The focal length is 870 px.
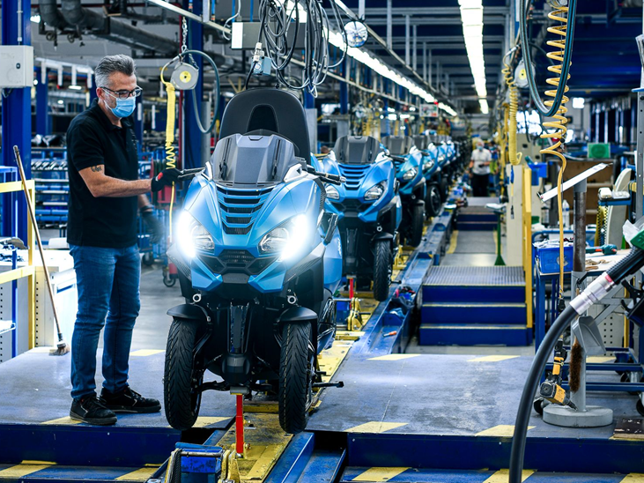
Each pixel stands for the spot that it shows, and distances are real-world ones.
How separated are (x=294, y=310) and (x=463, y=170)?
2810 cm

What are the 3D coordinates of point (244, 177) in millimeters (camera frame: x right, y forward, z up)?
(-343, 3864, 283)

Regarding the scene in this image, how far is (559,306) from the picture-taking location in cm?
426

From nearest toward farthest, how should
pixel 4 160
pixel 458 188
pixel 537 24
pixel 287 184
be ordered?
pixel 287 184 → pixel 4 160 → pixel 537 24 → pixel 458 188

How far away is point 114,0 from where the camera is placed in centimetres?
1080

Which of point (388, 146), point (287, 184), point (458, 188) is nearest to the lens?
point (287, 184)

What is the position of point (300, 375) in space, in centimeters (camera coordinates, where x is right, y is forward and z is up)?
(-9, 357, -55)

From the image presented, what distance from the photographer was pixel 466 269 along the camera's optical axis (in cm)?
965

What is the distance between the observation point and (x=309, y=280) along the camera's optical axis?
397 cm

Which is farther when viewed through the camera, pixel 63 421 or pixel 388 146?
pixel 388 146

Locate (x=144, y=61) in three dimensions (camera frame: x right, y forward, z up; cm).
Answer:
(-431, 2122, 438)

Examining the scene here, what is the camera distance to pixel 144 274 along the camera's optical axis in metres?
11.8

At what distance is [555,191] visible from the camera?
15.3 feet

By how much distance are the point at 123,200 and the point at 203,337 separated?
0.82 meters

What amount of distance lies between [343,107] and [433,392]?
48.4 feet

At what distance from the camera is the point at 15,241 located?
19.5 feet

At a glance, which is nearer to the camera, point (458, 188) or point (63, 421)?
point (63, 421)

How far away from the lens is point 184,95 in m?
10.3

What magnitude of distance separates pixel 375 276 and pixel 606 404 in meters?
3.29

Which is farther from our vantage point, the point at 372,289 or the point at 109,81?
the point at 372,289

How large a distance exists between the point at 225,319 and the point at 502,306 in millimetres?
5213

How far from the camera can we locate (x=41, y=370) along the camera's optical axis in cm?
495

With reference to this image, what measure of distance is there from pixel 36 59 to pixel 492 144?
1689cm
